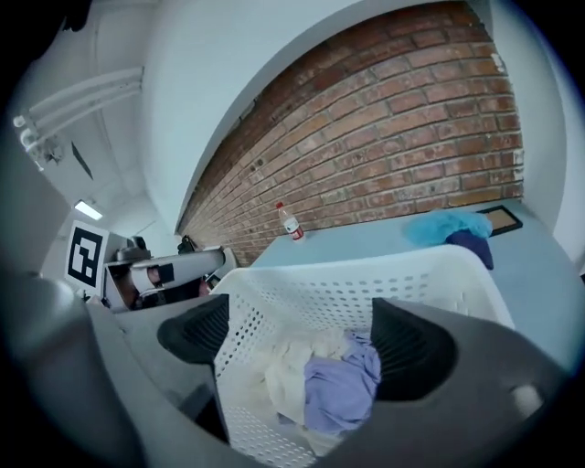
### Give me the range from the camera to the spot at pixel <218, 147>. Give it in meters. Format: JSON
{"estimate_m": 0.72}

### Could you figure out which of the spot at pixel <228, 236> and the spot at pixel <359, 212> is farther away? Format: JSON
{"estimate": "spot at pixel <228, 236>"}

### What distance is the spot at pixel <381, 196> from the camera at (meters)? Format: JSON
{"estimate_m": 0.46}

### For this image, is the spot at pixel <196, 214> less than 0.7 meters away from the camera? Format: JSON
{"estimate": false}

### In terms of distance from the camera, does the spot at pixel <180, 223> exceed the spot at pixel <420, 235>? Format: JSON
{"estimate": true}

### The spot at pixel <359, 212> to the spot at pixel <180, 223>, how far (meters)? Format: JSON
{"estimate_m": 3.37}

